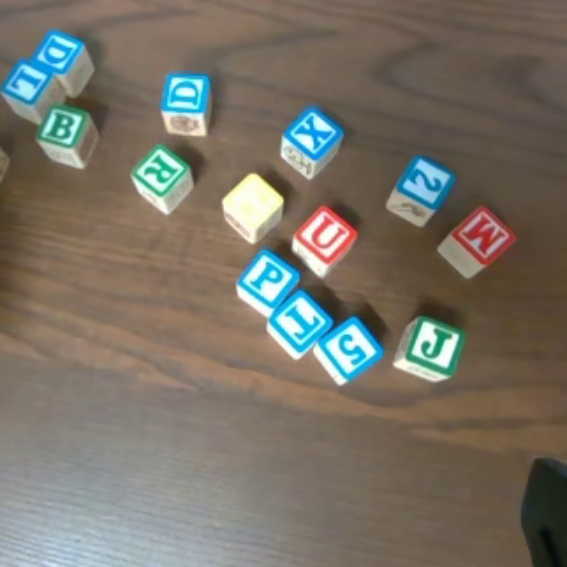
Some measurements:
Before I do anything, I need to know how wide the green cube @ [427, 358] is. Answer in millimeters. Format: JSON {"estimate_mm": 35}
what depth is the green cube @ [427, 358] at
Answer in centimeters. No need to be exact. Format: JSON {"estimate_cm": 35}
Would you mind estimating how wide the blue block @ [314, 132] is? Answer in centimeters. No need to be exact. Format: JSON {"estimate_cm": 3}
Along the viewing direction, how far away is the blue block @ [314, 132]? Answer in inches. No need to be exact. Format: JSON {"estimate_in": 15}
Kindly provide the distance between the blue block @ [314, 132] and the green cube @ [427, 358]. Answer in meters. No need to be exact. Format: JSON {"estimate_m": 0.16}
